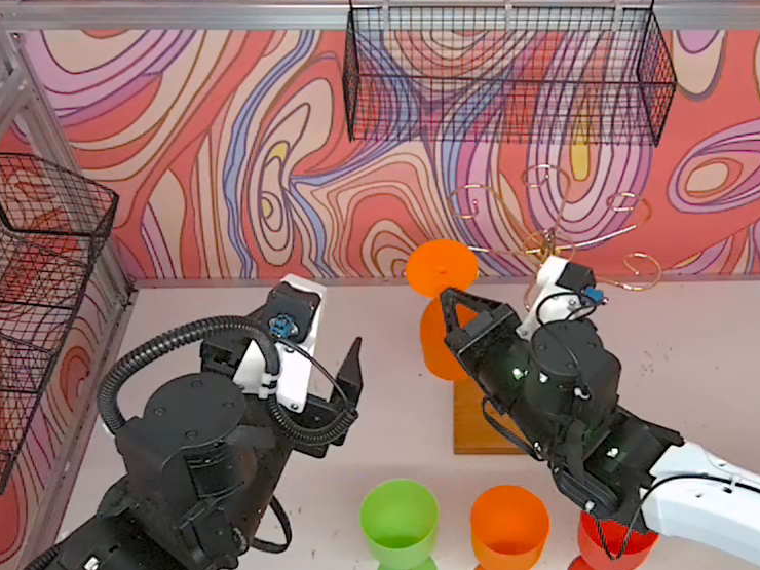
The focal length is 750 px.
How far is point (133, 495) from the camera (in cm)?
45.7
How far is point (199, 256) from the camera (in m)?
1.235
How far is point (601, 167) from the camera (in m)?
1.139
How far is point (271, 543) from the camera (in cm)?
53.7
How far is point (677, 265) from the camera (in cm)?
127.3
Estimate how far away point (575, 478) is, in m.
0.600
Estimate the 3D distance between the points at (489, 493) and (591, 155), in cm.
57.2
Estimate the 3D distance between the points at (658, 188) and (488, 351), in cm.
62.2
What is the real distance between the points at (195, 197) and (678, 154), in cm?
73.3
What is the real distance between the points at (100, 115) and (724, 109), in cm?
86.4
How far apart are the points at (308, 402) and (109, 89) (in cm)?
70.9
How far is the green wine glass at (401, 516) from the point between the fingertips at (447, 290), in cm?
26.4
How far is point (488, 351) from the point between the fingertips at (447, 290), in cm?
10.7
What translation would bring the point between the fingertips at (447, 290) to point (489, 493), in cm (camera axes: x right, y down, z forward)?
4.5, 21.3, 4.8
